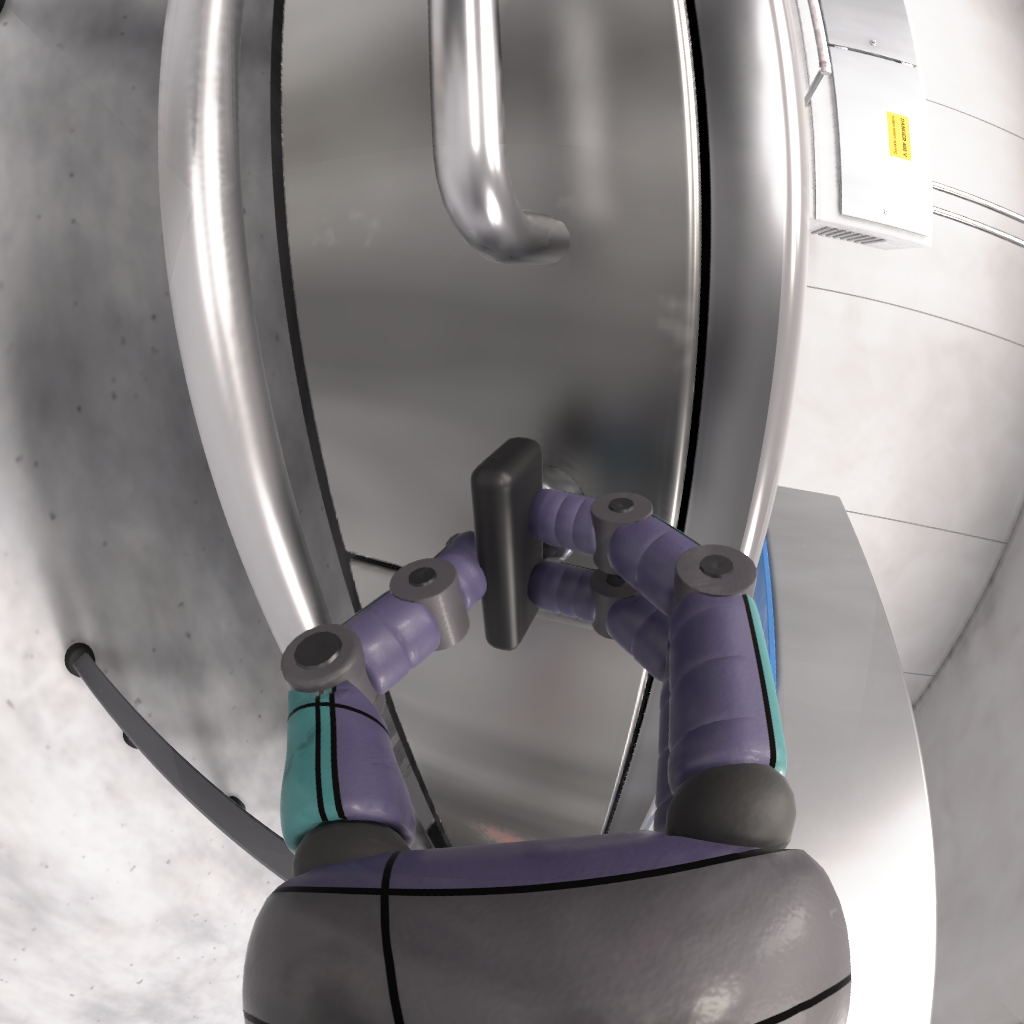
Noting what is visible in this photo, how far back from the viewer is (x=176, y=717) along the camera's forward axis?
2.581 ft

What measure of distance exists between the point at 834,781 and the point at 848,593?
1.218 feet

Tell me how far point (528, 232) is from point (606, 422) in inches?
1.71

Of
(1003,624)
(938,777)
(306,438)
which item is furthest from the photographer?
(938,777)

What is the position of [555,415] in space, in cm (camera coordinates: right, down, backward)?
(0.9, -2.0, -9.7)

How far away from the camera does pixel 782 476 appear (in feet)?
7.351

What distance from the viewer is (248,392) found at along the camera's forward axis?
0.126 m

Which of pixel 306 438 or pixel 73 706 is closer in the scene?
pixel 73 706

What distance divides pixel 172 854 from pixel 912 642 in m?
3.871

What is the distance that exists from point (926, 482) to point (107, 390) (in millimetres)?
3245

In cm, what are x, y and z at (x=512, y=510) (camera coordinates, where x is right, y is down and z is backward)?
(0.0, 0.0, -7.9)

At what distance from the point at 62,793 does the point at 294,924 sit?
3.626 ft

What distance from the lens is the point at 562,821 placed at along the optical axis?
190mm

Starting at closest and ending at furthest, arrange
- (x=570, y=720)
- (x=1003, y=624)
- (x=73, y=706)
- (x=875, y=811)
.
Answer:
(x=570, y=720) → (x=875, y=811) → (x=73, y=706) → (x=1003, y=624)

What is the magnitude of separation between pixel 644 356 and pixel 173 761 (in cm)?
66.2

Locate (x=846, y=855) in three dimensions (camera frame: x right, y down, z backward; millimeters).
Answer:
(332, 341, -291)

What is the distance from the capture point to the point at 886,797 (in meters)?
0.331

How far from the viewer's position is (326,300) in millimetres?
105

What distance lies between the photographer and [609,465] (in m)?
0.098

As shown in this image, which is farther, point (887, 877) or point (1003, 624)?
point (1003, 624)

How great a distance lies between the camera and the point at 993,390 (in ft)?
4.793

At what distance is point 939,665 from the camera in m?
2.228

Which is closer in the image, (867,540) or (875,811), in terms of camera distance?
(875,811)
